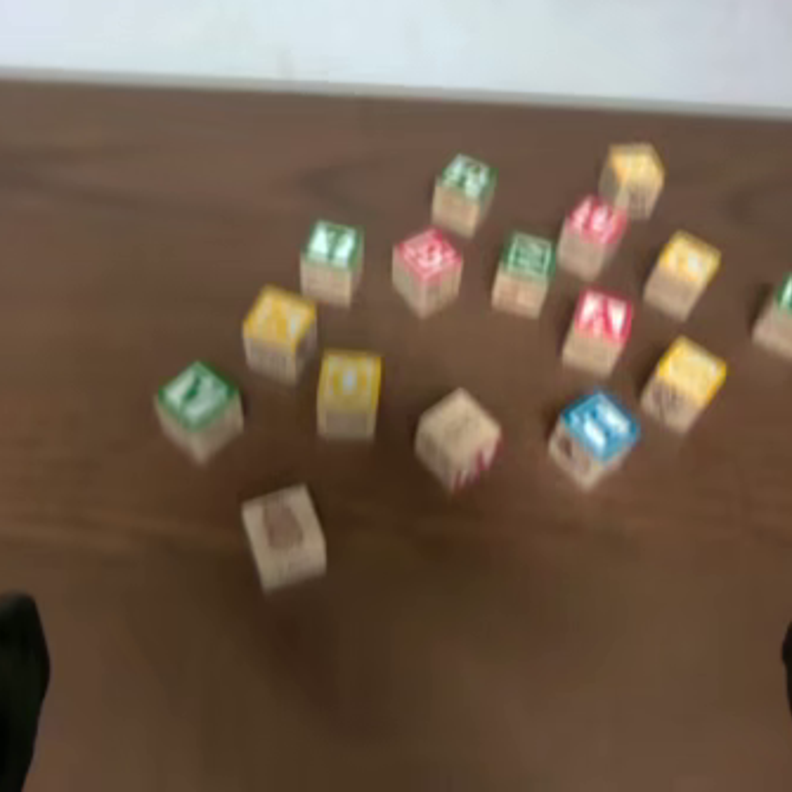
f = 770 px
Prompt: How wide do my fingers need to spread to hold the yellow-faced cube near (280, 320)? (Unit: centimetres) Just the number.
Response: 3.8

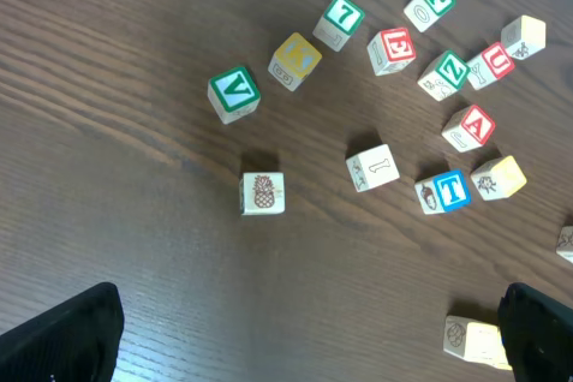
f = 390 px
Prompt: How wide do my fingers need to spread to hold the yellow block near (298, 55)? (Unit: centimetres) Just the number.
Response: 3.1

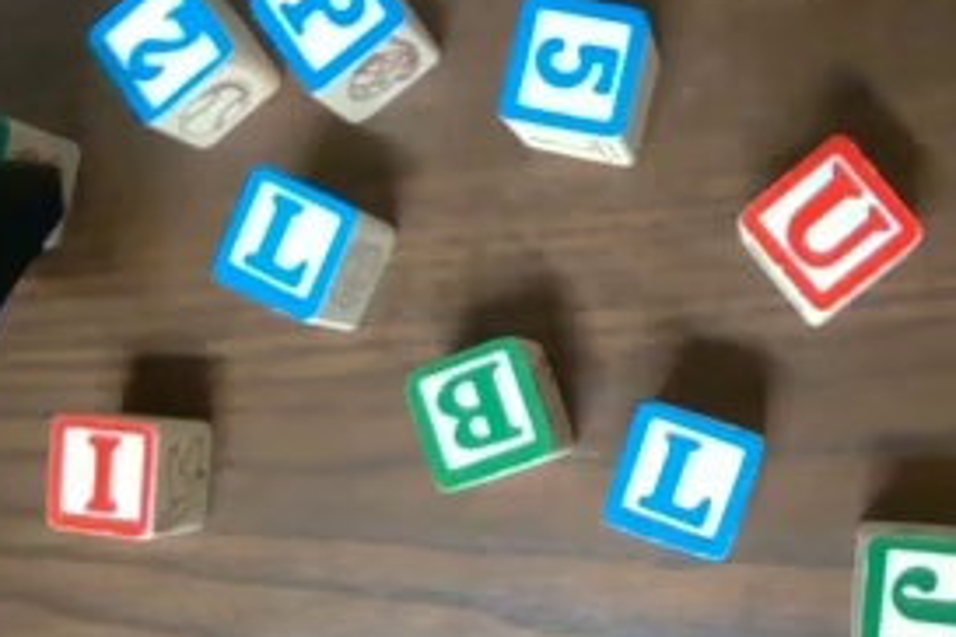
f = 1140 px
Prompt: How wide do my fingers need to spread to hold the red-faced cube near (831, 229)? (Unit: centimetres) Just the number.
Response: 3.3

